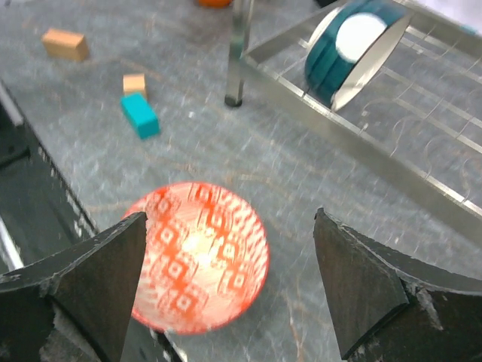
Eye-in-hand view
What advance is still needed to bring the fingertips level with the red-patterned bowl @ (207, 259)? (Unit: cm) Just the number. 5
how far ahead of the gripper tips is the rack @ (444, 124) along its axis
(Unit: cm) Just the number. 25
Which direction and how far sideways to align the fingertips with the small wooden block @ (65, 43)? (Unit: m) 0.22 left
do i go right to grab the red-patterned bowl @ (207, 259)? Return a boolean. false
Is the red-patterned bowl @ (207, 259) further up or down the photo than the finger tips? down
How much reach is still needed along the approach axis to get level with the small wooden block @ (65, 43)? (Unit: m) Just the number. 0.33
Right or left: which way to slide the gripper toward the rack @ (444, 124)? right
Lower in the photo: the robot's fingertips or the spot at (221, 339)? the spot at (221, 339)
